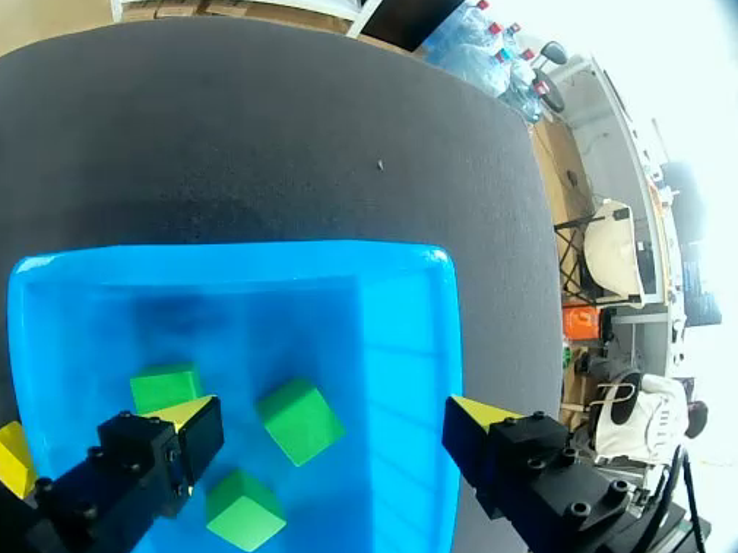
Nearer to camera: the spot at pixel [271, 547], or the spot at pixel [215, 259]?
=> The spot at pixel [215, 259] is closer.
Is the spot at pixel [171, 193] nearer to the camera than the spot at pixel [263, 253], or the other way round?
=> the spot at pixel [263, 253]
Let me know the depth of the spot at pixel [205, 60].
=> Around 15.3 cm.
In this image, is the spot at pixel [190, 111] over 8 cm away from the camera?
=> yep
